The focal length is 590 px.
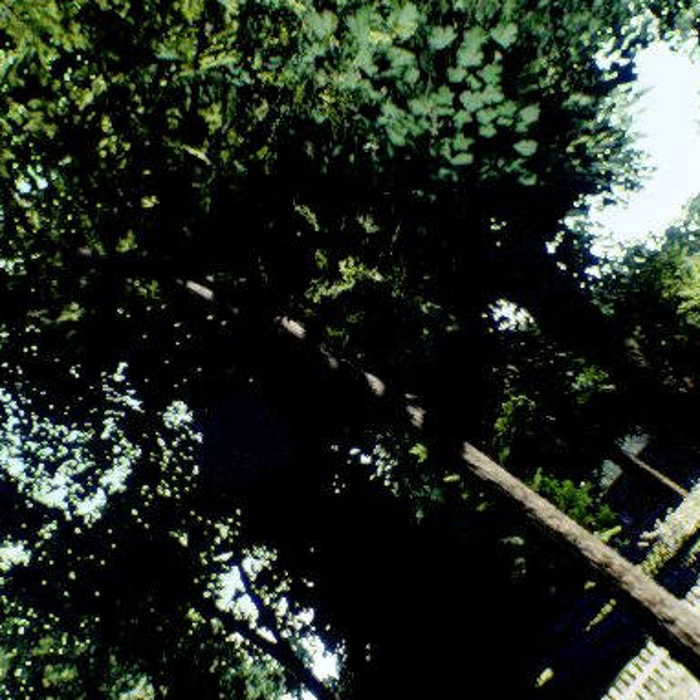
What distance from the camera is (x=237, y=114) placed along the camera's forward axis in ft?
36.7

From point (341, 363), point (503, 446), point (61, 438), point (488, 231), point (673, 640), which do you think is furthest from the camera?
point (503, 446)

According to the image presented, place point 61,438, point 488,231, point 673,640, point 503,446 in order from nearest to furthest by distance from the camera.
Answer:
1. point 673,640
2. point 61,438
3. point 488,231
4. point 503,446

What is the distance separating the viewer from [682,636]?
726 cm

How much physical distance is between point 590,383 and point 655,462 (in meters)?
24.2

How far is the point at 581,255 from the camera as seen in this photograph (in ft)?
119

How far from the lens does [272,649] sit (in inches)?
673

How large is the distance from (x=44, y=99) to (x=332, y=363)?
5.72 meters

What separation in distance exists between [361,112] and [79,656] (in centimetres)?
2006

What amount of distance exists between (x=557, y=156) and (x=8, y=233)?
16298mm

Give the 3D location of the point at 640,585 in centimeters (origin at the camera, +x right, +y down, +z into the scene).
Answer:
(381, 312, 765)

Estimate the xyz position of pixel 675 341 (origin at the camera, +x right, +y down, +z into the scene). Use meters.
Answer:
(9.40, -0.16, 17.27)

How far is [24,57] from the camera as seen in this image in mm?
9031

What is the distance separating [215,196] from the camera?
43.2 feet

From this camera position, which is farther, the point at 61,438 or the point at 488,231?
the point at 488,231

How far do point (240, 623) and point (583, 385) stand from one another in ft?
136

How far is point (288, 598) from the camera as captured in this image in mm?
19992

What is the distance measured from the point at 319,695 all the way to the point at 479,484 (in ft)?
37.5

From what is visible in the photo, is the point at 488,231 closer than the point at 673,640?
No

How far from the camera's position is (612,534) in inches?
1866

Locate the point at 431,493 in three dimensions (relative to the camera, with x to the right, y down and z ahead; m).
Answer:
(9.23, 16.64, 66.27)

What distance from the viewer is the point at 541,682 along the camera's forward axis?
38.7m
